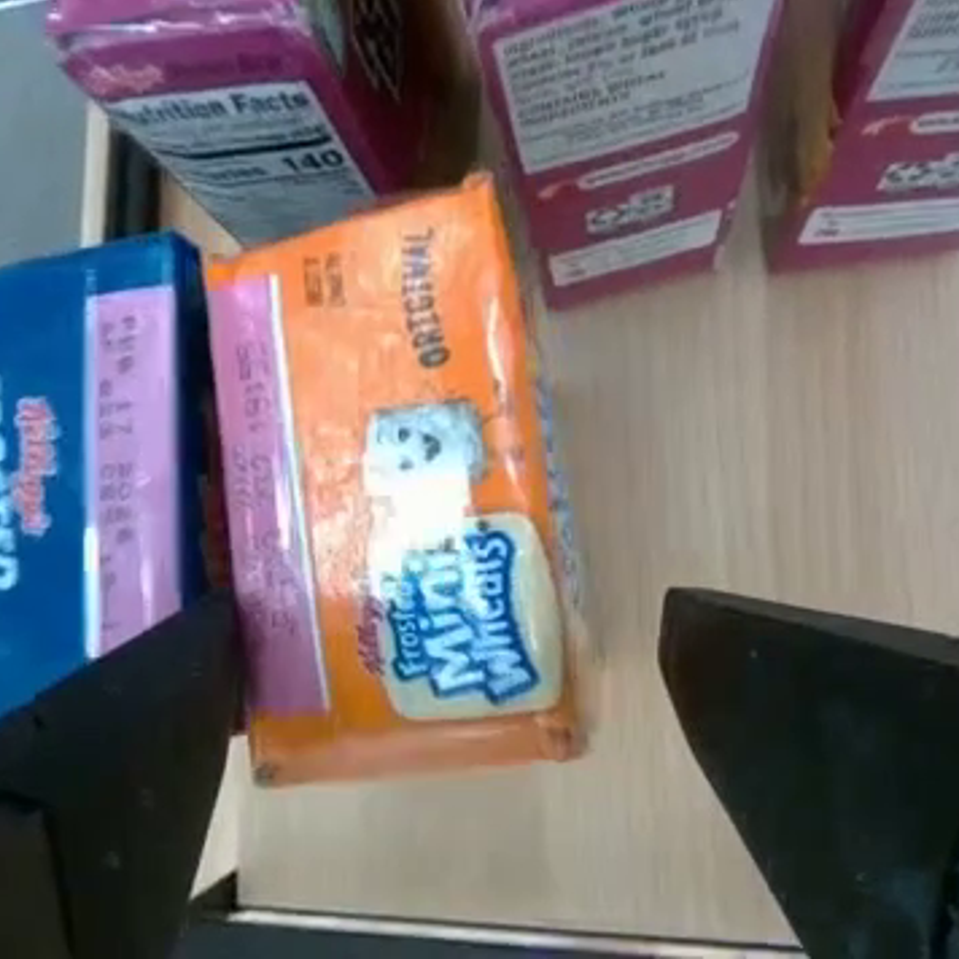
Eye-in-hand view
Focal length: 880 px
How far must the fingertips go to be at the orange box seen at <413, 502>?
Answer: about 2.1 centimeters
